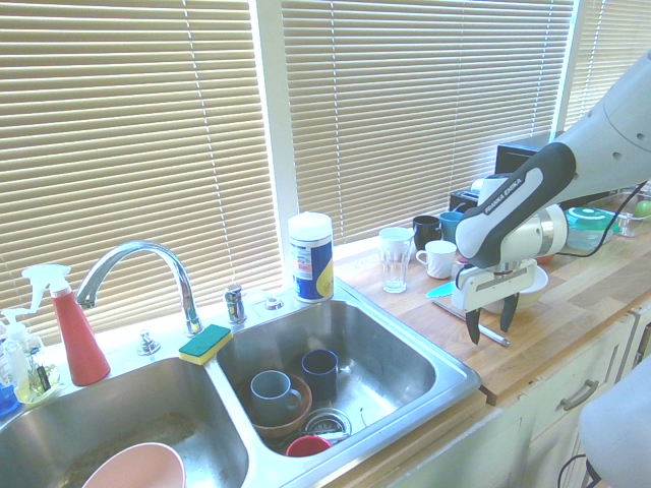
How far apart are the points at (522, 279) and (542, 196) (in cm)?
35.6
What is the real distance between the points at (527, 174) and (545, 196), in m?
0.040
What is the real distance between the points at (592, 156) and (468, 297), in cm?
36.3
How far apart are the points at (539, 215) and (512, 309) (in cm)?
28.4
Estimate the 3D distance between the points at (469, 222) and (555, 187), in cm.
15.9
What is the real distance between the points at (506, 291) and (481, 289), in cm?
7.0
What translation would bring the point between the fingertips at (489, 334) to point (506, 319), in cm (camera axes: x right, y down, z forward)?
3.6, -3.2, 0.3
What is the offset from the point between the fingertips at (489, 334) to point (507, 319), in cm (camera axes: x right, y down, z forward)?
3.7, -3.3, 0.0
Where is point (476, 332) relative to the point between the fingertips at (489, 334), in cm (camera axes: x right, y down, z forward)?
-4.3, -1.3, -4.0
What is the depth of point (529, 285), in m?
0.833
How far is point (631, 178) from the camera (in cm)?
46.3
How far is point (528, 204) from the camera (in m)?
0.530
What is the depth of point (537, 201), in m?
0.519
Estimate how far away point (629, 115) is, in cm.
42.0
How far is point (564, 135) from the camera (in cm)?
49.8
